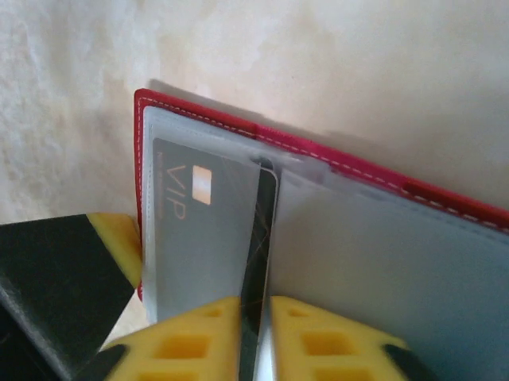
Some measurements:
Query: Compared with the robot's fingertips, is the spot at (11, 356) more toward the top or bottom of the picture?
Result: bottom
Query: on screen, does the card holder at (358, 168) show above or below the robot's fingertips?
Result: above
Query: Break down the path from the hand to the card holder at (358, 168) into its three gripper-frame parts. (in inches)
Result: 0.9 inches right, then 1.8 inches up, then 0.0 inches back
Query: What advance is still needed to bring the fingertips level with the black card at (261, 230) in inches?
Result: approximately 0.5 inches
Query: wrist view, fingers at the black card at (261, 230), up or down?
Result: up
